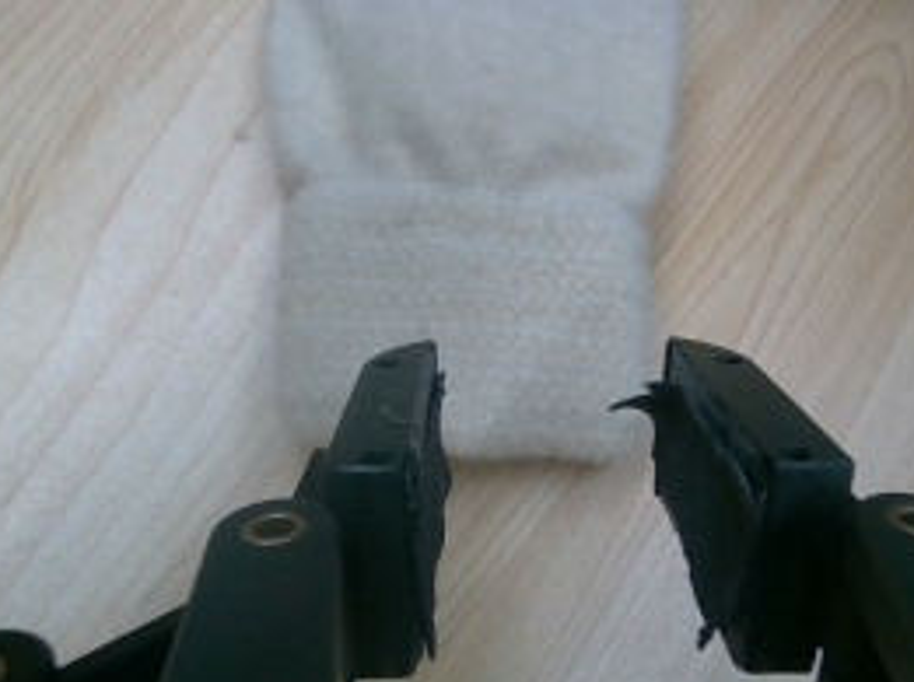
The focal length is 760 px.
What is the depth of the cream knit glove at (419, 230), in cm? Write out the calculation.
Physical span ≈ 7.6 cm
Edge pixels: (285, 230), (646, 230)
Span in the image = 646 - 285 = 361 px
Distance from the camera = focal length · physical span / span in the image = 760 · 7.6 / 361 = 16.0 cm
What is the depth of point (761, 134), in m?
0.192
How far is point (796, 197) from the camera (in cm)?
18.8
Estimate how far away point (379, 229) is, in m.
0.159
